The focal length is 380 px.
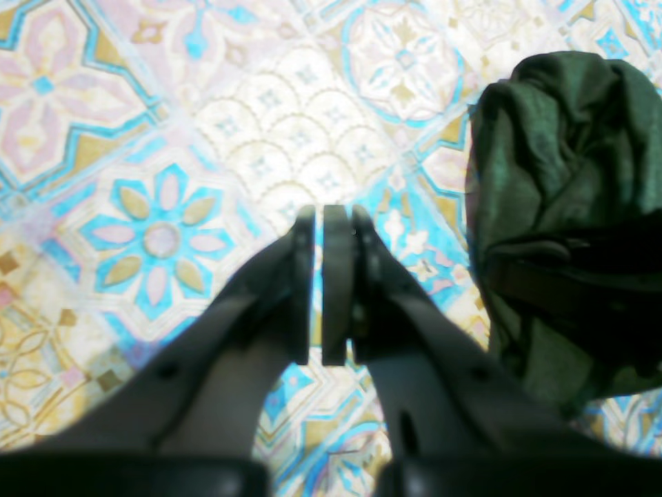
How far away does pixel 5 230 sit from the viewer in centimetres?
16.5

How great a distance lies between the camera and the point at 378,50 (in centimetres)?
23.1

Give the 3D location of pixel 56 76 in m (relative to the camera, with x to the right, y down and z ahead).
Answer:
(-0.130, -0.082, 0.178)

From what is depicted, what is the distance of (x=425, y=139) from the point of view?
0.234m

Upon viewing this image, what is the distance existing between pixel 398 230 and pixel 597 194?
144 mm

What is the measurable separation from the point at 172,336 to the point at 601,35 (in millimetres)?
379

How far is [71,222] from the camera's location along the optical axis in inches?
6.81

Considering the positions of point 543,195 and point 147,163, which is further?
point 543,195

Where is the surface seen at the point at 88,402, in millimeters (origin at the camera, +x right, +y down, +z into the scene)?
(-106, 67, 163)

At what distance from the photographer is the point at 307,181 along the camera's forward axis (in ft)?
0.681

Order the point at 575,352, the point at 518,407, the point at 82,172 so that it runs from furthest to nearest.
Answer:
1. the point at 575,352
2. the point at 82,172
3. the point at 518,407

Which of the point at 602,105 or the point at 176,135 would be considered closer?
the point at 176,135

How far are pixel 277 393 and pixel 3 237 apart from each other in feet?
0.471

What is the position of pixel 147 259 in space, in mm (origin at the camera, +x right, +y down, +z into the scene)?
(-88, 5, 180)

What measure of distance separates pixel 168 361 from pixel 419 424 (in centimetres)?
4.7

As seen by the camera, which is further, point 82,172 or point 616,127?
point 616,127

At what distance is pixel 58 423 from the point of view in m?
0.159

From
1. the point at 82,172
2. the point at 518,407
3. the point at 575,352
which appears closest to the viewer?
the point at 518,407

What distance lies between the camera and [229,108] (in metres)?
0.200

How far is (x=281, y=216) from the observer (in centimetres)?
20.1

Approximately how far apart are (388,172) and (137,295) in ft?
0.493

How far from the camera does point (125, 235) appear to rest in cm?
17.9

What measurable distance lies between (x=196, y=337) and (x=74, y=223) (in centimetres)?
14.3
